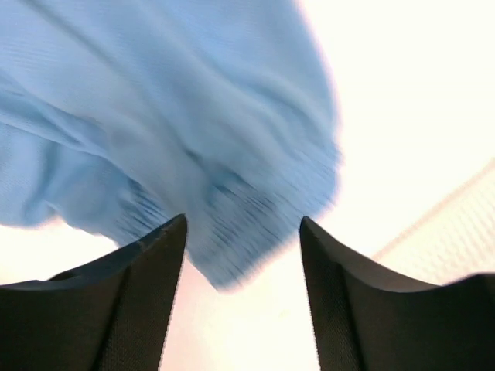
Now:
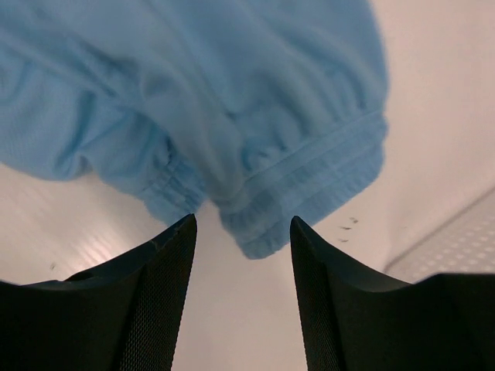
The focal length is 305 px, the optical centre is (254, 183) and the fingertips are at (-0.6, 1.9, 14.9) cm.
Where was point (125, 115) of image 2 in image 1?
[89, 164]
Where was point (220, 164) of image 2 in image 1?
[186, 200]
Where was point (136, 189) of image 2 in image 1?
[103, 228]
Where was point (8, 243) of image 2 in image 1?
out of view
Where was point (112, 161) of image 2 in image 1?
[78, 205]
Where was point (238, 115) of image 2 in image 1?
[199, 154]
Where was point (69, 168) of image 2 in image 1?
[36, 215]
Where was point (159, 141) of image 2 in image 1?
[124, 184]
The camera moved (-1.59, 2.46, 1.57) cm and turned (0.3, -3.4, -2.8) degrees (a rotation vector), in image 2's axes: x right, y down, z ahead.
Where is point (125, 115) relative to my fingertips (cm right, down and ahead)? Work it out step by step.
Match in image 1: (89, 164)
Lens distortion: small
Without the rotation = (89, 164) rotated by (-0.3, 3.4, 2.8) degrees = (113, 159)
Parallax in y = 159 - 115 = 44 px
Pixels from centre = 159 - 183 = -24 px
Depth = (focal length · move down - pixels from centre · move ahead) / parallax = (305 · 2.46 - (-24) · 1.57) / 44 = (750.3 - (-37.68)) / 44 = 787.98 / 44 = 17.9 cm
Right of the camera = (x - centre x) · depth / focal length = (125 - 254) · 17.9 / 305 = -7.6 cm
Down from the camera = (y - centre y) · depth / focal length = (115 - 183) · 17.9 / 305 = -4.0 cm
Offset = (right, down, depth) - fingertips = (-7.6, -4.0, 17.9) - (-0.6, 1.9, 14.9) = (-7.0, -5.9, 3.0) cm
Would the fingertips close on that exact spot? no
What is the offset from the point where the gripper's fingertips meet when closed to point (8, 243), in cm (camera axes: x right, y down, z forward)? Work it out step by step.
Match in image 1: out of view, so can't triangulate
Depth ≈ 18.6 cm
Right of the camera ≈ -15.2 cm
Down from the camera ≈ 3.7 cm
Offset = (right, down, depth) - fingertips = (-15.2, 3.7, 18.6) - (-0.6, 1.9, 14.9) = (-14.6, 1.8, 3.7) cm
Would the fingertips close on that exact spot? no
